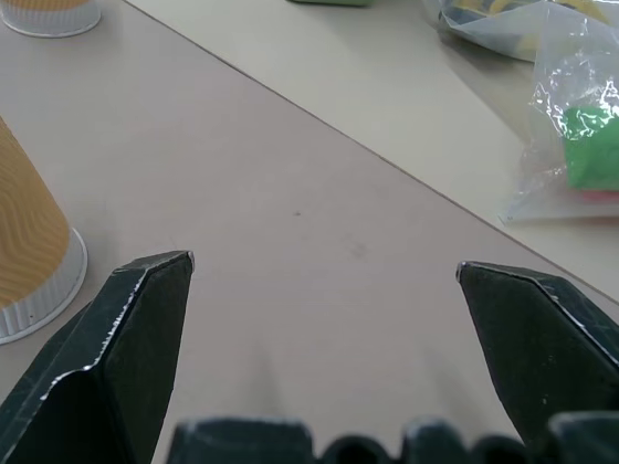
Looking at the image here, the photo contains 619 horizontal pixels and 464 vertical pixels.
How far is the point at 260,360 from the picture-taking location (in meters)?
0.19

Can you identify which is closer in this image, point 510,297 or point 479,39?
point 510,297

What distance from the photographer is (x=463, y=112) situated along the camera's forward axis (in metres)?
0.35

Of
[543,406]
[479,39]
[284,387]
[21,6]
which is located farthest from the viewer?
[479,39]

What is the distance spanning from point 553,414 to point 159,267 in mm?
72

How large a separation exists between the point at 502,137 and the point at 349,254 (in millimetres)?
176

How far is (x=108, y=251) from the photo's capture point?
0.21 m

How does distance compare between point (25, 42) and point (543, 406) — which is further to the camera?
point (25, 42)

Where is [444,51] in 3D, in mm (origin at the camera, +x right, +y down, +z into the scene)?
(128, -171, 418)

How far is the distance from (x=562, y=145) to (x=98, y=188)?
0.28 m

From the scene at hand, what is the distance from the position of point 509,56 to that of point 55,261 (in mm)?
433

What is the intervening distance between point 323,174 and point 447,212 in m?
0.08

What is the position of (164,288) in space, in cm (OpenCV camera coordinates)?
(-2.7, 1.1, 7.9)

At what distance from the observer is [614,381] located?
0.06m

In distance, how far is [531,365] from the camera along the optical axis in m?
0.08

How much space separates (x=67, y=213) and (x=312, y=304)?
0.14 metres

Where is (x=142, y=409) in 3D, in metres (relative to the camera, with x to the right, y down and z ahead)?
(-0.026, 0.028, 0.066)

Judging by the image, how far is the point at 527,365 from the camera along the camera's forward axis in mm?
78

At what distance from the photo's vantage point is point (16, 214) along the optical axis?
15.2 centimetres

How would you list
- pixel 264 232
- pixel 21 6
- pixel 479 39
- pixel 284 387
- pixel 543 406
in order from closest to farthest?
1. pixel 543 406
2. pixel 284 387
3. pixel 264 232
4. pixel 21 6
5. pixel 479 39

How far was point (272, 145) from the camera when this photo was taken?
0.952 ft

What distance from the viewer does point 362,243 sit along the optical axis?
0.24 meters
